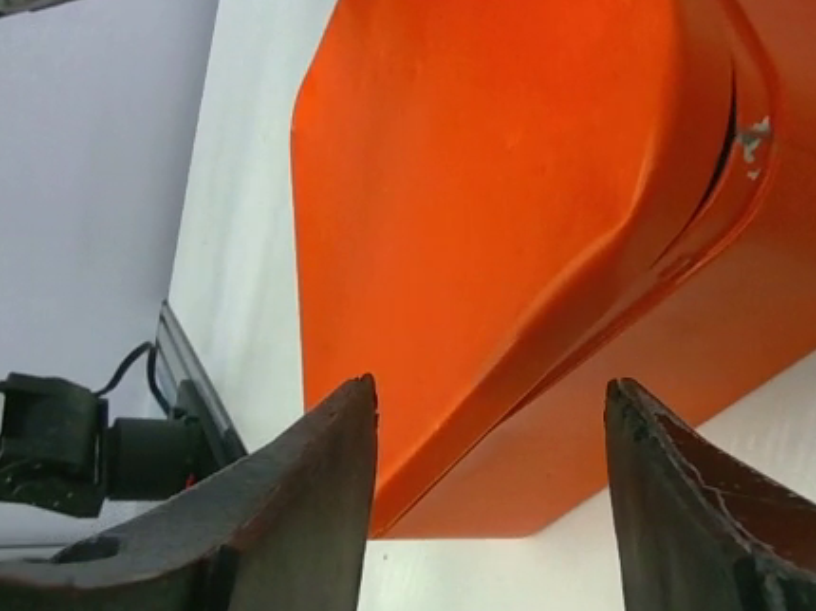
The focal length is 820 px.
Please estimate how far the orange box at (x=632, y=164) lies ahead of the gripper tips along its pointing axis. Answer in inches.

0.5 inches forward.

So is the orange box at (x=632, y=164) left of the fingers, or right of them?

It's right for the orange box at (x=632, y=164).

